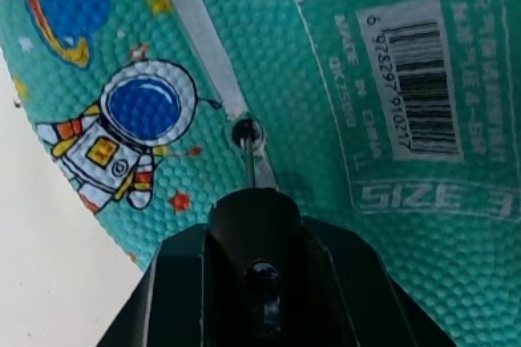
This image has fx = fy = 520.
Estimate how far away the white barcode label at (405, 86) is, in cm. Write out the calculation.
Real size ≈ 1.1 cm
Edge pixels: (379, 91), (451, 78)
Apparent size = √((451 − 379)² + (91 − 78)²) = 73 px
Distance from the camera = focal length × real size ÷ apparent size = 520 × 1.1 ÷ 73 = 7.8 cm
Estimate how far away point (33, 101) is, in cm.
11.2
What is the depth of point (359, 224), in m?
0.10
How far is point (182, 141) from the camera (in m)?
0.11
